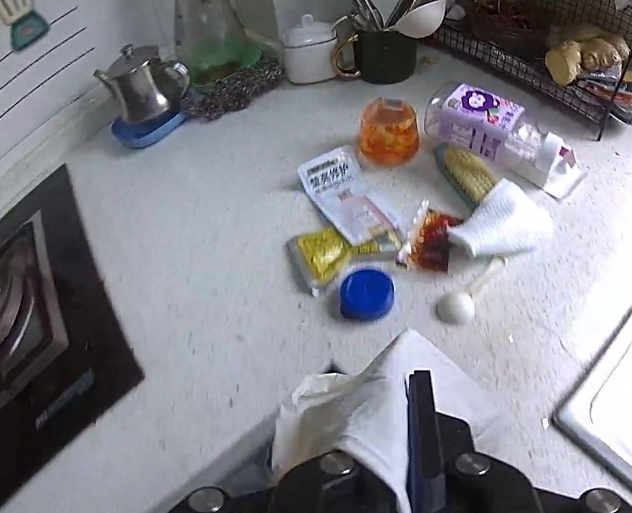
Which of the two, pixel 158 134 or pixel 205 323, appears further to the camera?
pixel 158 134

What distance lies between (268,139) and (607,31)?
0.485 m

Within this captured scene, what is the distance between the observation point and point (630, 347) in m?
0.268

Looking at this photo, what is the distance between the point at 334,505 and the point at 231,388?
0.265 metres

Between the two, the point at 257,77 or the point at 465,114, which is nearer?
the point at 465,114

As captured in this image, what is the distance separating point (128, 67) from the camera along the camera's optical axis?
473 millimetres

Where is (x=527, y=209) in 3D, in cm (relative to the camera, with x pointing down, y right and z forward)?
(-4.3, 18.4, 33.1)

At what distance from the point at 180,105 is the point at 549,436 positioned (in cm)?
56.8

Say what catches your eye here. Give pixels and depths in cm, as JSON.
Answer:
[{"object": "brush", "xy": [467, 175], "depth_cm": 37.2}, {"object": "blue cap", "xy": [367, 295], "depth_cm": 32.6}, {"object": "white speckled counter", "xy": [178, 250], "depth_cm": 41.4}, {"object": "kettle", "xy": [142, 93], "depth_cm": 50.3}, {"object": "bottle", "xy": [481, 127], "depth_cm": 34.8}, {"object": "white spoon", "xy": [465, 298], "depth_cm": 31.9}]

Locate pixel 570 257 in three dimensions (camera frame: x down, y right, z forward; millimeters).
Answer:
(0, 230, 329)

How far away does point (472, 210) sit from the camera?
1.240 feet

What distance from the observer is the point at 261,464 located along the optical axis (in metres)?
0.279

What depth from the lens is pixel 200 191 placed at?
46.0 cm

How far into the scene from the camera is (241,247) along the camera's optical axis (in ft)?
1.314

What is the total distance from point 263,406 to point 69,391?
202 millimetres

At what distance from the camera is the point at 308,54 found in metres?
0.509

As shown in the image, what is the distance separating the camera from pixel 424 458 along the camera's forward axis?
77 mm

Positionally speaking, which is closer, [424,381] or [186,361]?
[424,381]
